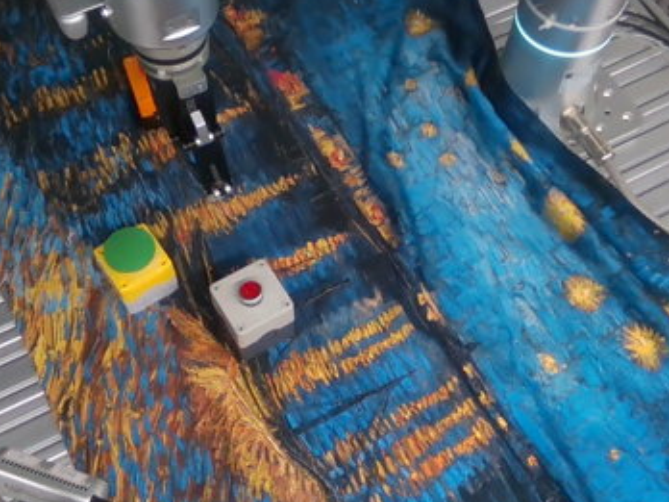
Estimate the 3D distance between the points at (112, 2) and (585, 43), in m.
0.597
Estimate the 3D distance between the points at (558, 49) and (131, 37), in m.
0.558
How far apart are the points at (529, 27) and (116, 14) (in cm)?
55.2
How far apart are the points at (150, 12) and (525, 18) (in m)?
0.537
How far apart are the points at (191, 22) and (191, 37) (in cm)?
1.7
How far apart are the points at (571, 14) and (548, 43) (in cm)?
5.6
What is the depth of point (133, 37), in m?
0.738
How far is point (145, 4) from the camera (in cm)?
70.0
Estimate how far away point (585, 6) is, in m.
1.010
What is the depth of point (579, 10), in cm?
101.6
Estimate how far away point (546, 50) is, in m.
1.085
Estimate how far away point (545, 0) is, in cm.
103.0
